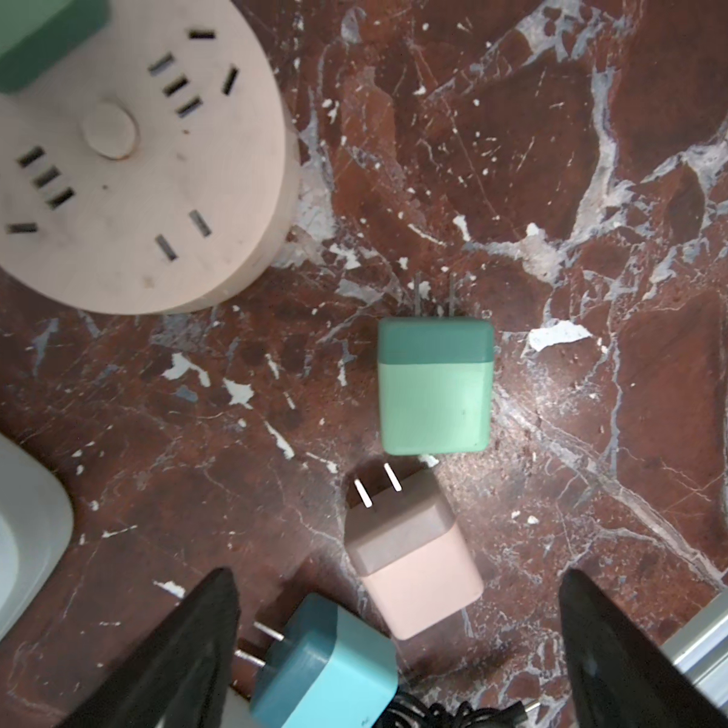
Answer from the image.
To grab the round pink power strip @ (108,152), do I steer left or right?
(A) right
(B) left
(B) left
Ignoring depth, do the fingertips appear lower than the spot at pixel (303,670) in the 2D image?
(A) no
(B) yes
(A) no
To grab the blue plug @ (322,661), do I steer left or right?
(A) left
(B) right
(A) left
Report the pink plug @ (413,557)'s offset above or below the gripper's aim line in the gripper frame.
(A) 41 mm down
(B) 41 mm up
(A) 41 mm down
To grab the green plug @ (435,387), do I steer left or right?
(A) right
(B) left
(A) right
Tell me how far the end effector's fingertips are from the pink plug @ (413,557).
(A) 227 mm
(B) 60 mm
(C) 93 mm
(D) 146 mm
(B) 60 mm
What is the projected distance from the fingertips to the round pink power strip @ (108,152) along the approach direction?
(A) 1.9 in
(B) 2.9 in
(B) 2.9 in
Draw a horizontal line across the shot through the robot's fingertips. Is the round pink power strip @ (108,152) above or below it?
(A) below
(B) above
(B) above
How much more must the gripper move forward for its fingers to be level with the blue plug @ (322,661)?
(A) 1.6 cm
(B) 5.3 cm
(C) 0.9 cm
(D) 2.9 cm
(D) 2.9 cm
